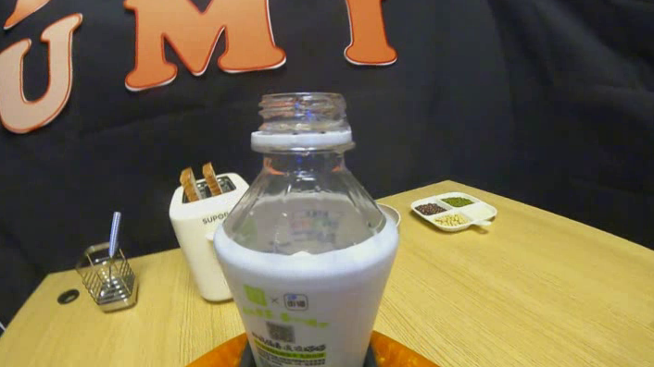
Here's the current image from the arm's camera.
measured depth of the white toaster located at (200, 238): 34 cm
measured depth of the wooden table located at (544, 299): 29 cm
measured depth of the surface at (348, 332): 9 cm
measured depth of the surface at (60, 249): 49 cm
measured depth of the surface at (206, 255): 35 cm
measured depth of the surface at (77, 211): 50 cm
